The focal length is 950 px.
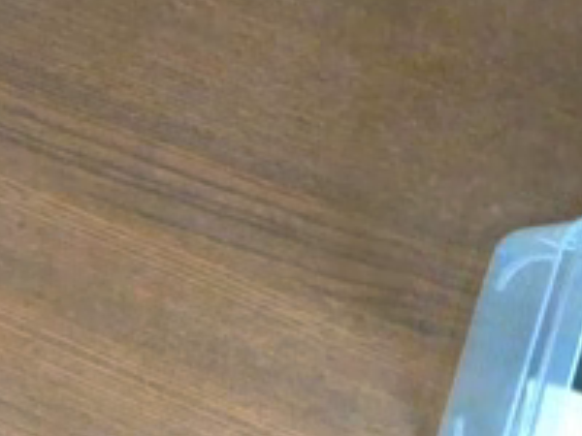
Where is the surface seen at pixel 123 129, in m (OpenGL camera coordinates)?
(-0.070, 0.037, -0.390)

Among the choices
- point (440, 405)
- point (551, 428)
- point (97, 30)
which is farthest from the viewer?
point (440, 405)

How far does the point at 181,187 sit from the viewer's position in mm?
394

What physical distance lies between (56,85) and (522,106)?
0.657 ft

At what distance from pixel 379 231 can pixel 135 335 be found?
0.364ft

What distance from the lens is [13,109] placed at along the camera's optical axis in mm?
381

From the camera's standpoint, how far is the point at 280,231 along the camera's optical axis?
1.319 feet

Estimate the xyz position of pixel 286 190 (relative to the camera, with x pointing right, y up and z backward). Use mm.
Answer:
(-3, 12, -403)

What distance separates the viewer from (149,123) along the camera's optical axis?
1.287 feet

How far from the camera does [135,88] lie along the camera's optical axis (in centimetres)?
39.2

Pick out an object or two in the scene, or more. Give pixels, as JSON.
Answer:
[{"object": "container", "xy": [501, 402]}]

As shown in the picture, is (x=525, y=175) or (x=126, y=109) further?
(x=525, y=175)

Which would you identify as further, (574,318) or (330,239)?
(330,239)

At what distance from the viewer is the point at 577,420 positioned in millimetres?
399

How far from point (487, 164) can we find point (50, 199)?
7.31 inches

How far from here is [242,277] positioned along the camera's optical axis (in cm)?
39.8

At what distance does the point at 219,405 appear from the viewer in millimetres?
395
